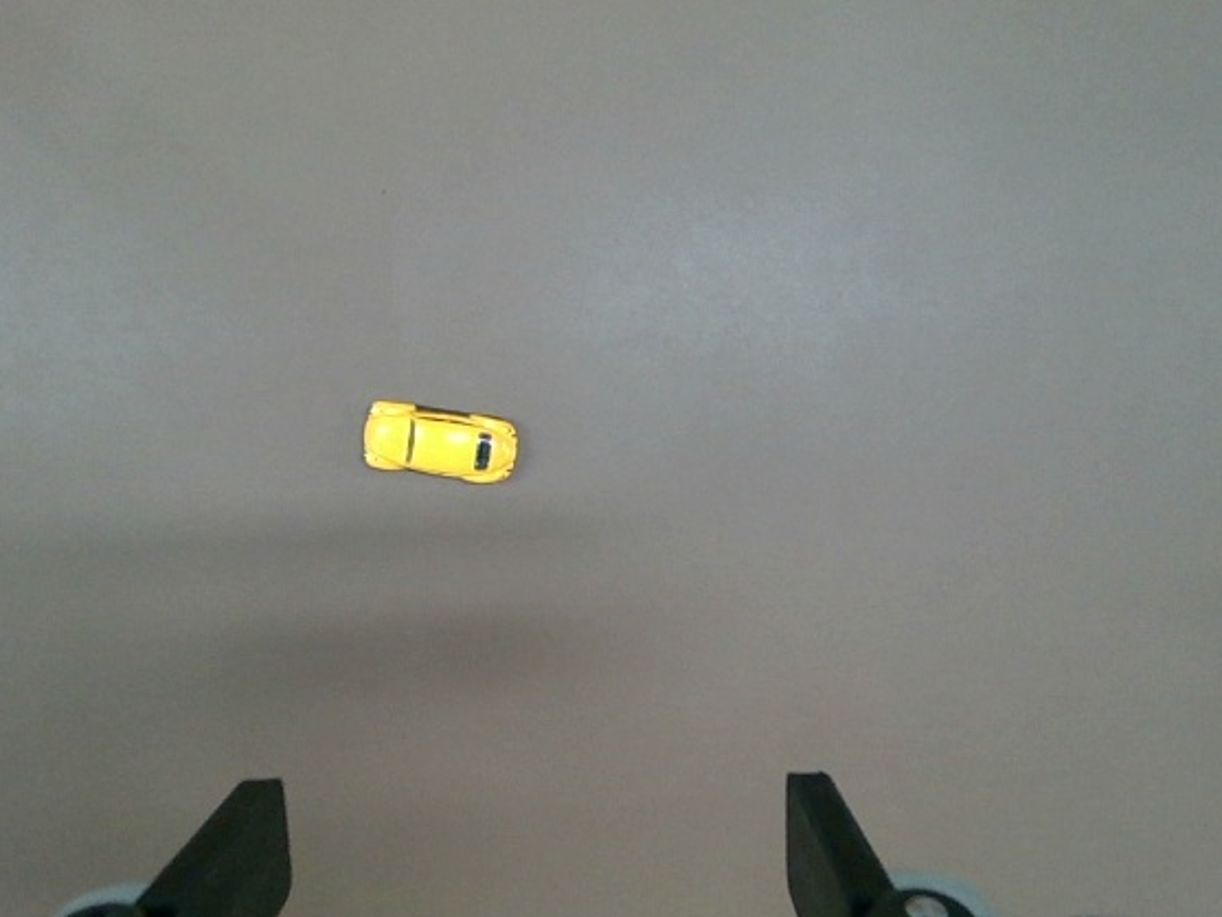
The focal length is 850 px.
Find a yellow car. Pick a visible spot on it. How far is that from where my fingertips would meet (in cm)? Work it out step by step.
Where the fingertips would meet: at (539, 788), depth ≈ 16.4 cm
Yellow car: at (411, 437), depth ≈ 56.2 cm
Ahead = object depth - fingertip depth = 56.2 - 16.4 = 39.8 cm
Right of the fingertips ≈ -11.1 cm
Down from the fingertips ≈ -8.7 cm
Distance = √(ahead² + right² + down²) = √(39.8² + (-11.1)² + (-8.7)²) = 42.2 cm
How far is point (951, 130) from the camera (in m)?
0.571
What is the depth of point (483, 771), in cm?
63.3
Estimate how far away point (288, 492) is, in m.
0.610
